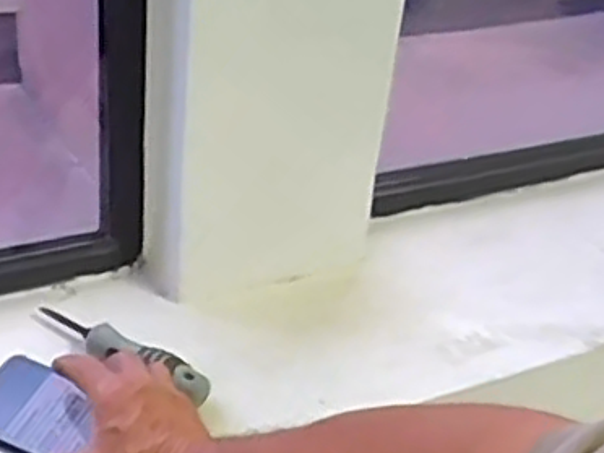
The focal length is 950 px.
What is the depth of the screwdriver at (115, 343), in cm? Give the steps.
Opposite edges: (37, 309), (210, 391)
Actual span across the view ≈ 15.6 cm
Apparent span = √((210 − 37)² + (391 − 309)²) = 191 px
Distance = focal length × actual span ÷ apparent span = 950 × 15.6 ÷ 191 = 77.6 cm
